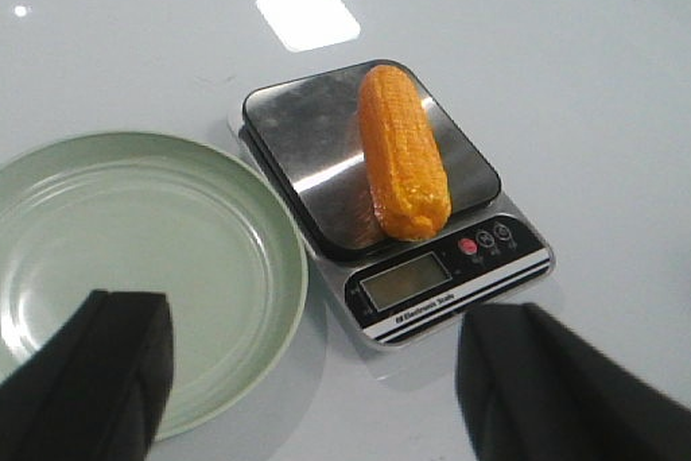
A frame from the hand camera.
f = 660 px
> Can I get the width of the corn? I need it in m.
0.042 m
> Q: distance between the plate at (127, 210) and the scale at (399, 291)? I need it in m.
0.171 m
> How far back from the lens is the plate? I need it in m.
0.402 m
